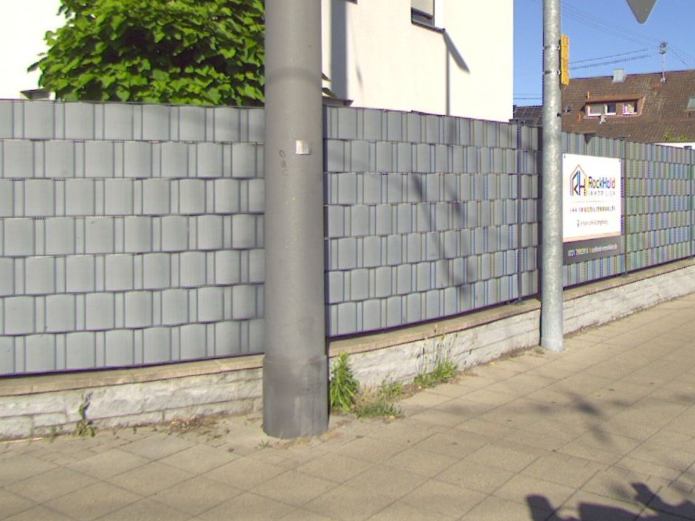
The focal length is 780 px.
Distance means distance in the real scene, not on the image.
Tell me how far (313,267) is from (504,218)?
2.05 metres

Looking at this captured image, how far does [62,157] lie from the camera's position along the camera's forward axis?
13.9ft

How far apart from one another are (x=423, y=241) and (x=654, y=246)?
477cm

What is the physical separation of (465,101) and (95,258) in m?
11.8

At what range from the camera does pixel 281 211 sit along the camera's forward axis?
4.16m

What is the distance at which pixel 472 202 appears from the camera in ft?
19.0

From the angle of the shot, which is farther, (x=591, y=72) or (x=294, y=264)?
(x=591, y=72)

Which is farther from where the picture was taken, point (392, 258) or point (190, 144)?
point (392, 258)

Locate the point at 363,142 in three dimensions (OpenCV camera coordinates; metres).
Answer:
(0.11, -0.73, 4.95)

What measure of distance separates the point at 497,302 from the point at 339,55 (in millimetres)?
6452

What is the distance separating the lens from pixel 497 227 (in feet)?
20.0

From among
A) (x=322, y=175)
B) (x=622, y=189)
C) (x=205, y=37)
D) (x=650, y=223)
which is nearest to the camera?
(x=322, y=175)

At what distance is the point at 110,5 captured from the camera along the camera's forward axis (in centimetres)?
562

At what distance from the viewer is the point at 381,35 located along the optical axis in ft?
41.4

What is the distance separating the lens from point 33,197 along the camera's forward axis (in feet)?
13.9

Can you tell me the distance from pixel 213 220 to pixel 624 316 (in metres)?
5.09

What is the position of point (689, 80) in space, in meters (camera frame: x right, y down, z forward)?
(26.80, -13.57, 58.65)

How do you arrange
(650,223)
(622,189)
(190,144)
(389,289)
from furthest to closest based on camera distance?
(650,223), (622,189), (389,289), (190,144)

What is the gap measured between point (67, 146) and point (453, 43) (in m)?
11.4

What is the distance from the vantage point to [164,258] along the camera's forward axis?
4.45 meters

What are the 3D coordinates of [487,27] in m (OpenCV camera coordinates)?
(2.93, -4.67, 15.78)

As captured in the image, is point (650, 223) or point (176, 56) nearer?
point (176, 56)

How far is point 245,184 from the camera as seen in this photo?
459 cm
